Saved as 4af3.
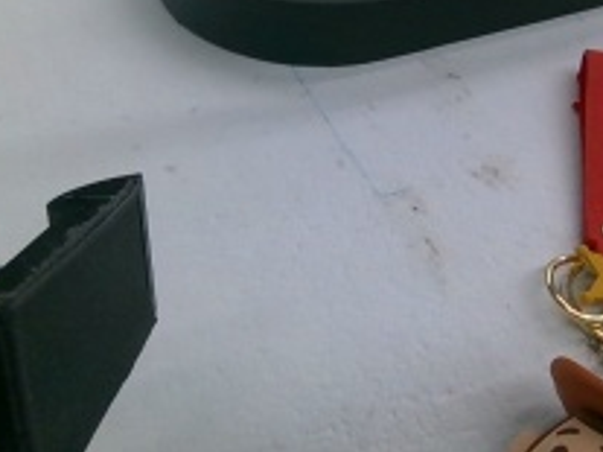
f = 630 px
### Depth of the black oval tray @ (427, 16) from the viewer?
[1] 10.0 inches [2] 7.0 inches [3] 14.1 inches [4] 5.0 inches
[1]

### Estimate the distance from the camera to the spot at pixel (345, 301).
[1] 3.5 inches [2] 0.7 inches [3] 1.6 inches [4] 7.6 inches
[4]

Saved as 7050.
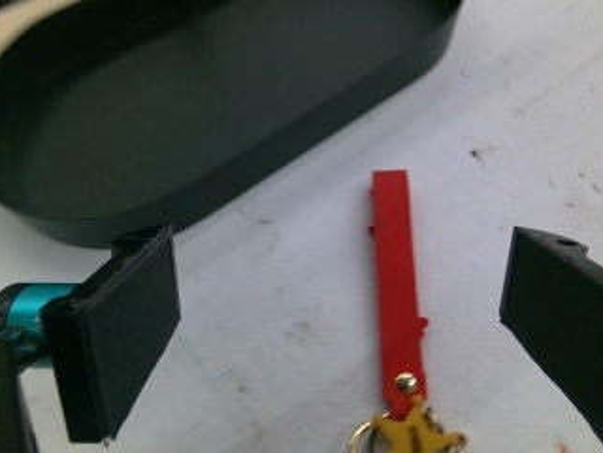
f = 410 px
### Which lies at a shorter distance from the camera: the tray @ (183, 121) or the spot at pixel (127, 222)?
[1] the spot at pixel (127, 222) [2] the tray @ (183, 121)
[1]

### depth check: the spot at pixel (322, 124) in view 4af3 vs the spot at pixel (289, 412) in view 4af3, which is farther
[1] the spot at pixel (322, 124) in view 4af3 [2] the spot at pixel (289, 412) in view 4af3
[1]

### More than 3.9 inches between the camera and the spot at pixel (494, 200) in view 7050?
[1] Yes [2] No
[1]

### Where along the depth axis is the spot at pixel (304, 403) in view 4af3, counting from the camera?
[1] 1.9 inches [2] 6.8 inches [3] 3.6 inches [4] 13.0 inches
[2]

